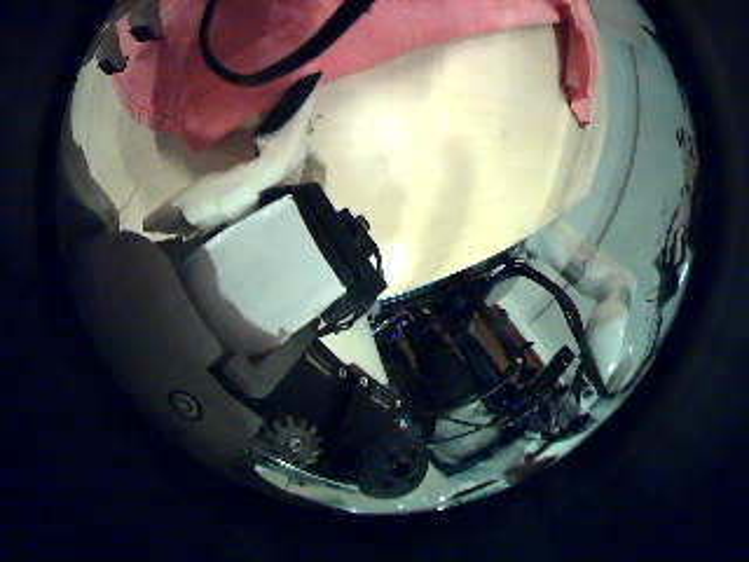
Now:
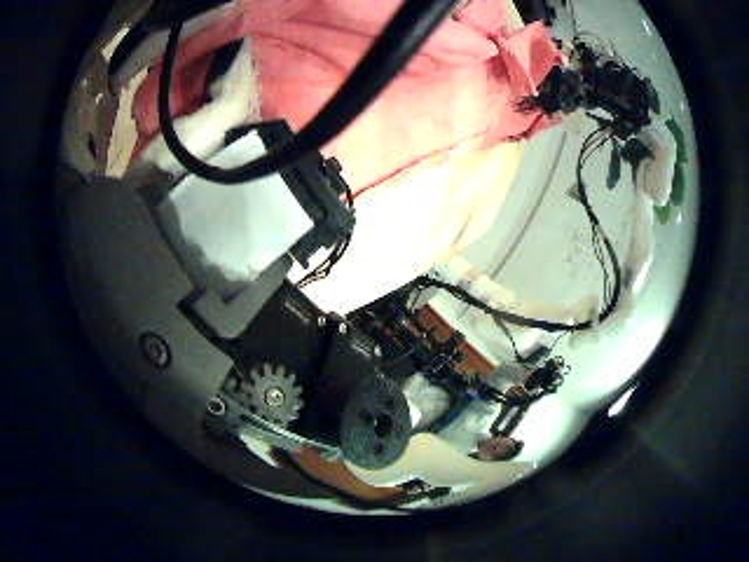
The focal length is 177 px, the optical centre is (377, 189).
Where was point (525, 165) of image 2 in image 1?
[608, 117]
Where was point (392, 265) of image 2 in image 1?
[472, 193]
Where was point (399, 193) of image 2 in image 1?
out of view
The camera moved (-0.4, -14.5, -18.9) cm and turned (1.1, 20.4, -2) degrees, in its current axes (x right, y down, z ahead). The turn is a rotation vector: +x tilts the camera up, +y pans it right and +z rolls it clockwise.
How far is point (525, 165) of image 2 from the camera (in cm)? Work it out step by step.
Match in image 1: (608, 117)
Lens distortion: too large to triangulate
Depth ≈ 91.3 cm
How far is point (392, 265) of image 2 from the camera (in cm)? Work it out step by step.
Match in image 1: (472, 193)
Lens distortion: too large to triangulate
Depth ≈ 33.6 cm
